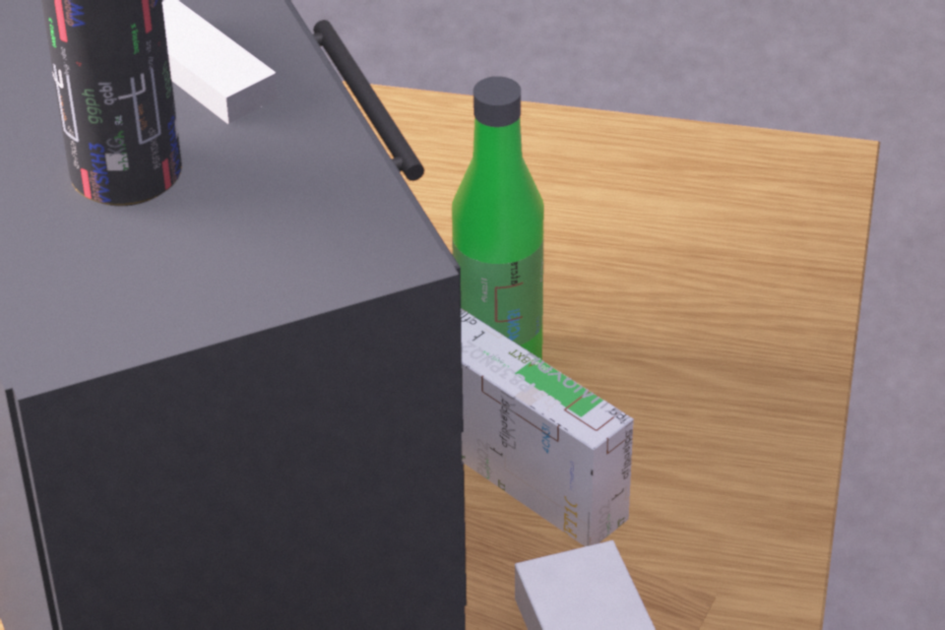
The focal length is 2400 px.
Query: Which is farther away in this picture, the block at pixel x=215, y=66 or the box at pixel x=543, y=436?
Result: The box.
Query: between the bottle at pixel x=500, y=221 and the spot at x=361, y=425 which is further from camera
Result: The bottle at pixel x=500, y=221.
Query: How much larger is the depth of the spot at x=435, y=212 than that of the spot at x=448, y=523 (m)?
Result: Roughly 0.57 m.
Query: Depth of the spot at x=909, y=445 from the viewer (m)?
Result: Roughly 2.50 m.
